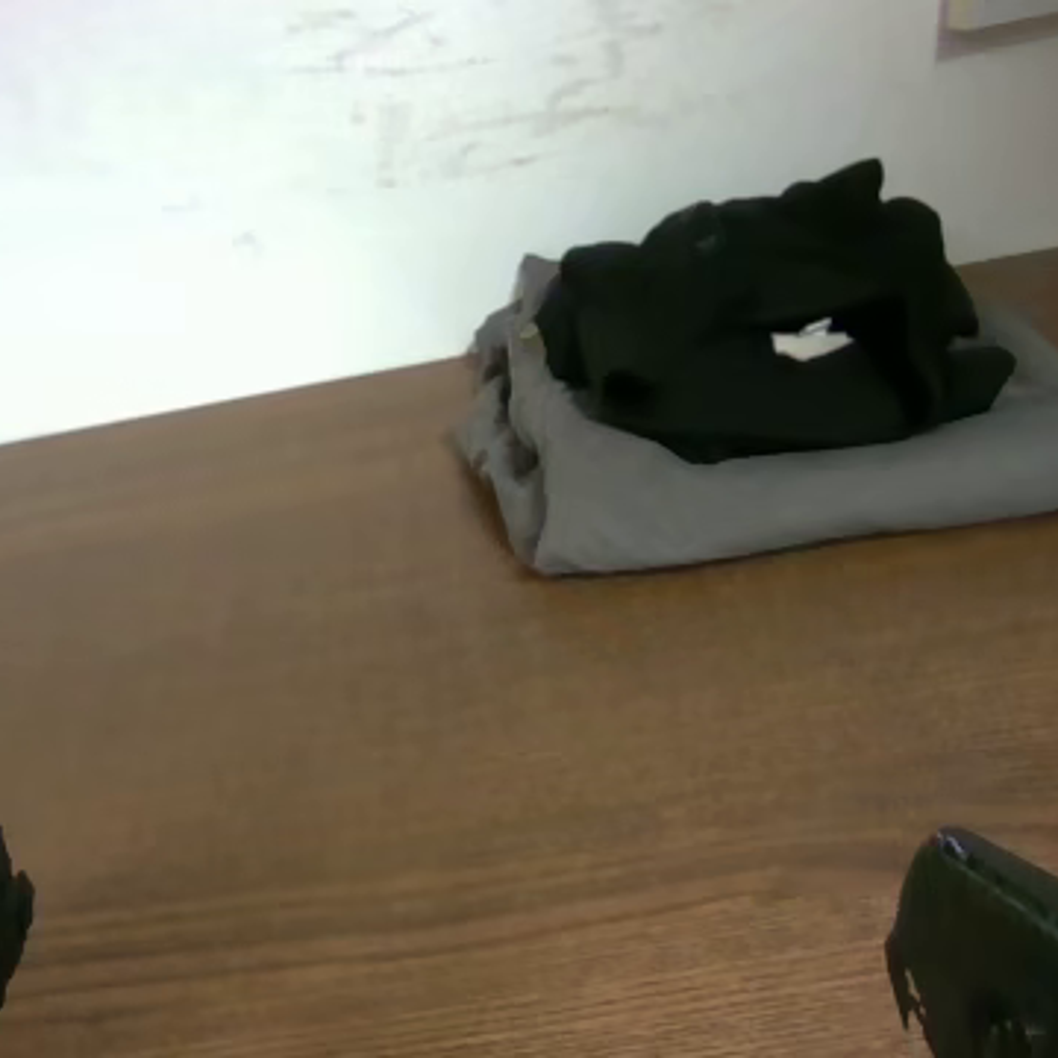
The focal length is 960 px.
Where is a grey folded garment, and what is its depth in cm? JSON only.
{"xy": [818, 483], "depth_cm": 38.3}
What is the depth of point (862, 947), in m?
0.25
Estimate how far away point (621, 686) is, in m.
0.35
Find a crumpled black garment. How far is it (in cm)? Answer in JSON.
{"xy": [762, 295], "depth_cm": 44.1}
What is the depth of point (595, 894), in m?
0.28
